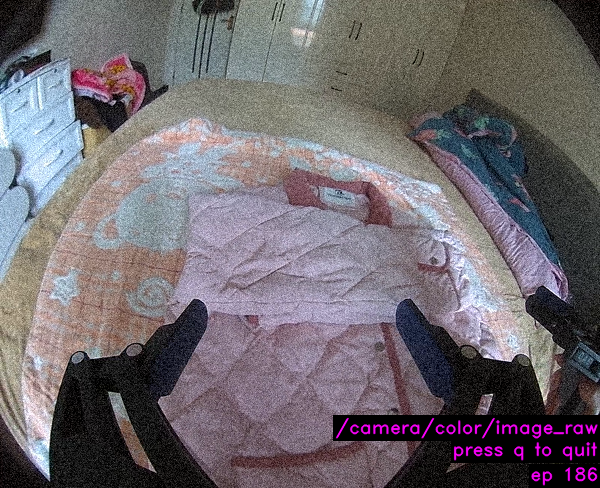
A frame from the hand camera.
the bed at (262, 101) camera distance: 95.4 cm
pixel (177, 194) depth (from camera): 40.8 cm
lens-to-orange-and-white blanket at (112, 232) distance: 30.7 cm
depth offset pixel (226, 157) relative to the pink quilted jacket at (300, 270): 25.5 cm
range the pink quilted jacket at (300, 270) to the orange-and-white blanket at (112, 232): 33.3 cm
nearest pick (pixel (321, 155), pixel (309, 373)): pixel (309, 373)
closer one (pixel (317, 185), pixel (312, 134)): pixel (317, 185)
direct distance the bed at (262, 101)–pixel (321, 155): 59.0 cm
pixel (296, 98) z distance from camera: 112.9 cm
